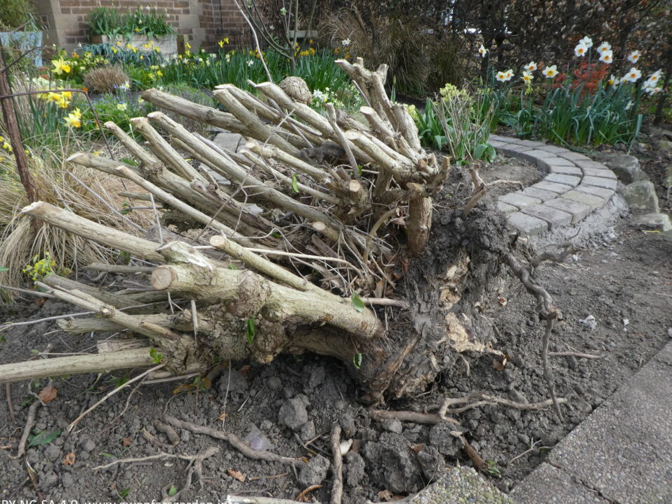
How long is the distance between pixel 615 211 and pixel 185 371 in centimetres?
349

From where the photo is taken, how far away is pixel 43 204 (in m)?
1.07

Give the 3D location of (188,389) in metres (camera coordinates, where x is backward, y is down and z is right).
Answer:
(-1.74, 0.53, -0.57)

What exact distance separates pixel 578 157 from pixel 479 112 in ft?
3.76

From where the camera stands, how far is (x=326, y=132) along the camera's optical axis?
1.63 meters

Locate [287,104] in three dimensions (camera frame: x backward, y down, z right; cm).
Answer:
(-160, -53, -17)

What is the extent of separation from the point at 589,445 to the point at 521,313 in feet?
2.56

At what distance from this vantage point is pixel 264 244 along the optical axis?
1634 millimetres

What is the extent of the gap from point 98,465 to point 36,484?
17cm

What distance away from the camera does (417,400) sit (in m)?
1.80

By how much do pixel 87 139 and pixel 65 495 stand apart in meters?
3.62

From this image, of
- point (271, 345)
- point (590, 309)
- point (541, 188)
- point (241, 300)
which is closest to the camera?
point (241, 300)

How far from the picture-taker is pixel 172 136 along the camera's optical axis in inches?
61.6

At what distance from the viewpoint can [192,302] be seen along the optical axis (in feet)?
4.17

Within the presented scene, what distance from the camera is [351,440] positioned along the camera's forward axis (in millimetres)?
1604

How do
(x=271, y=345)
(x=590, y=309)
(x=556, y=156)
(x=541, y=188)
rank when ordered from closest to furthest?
(x=271, y=345), (x=590, y=309), (x=541, y=188), (x=556, y=156)

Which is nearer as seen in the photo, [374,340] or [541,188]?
[374,340]

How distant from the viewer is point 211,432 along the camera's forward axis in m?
1.58

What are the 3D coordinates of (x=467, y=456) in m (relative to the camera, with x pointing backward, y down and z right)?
(-1.58, 0.71, 0.46)

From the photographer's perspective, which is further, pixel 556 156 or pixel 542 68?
pixel 542 68

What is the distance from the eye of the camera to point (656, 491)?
1.34 meters

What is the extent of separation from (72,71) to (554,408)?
753 cm
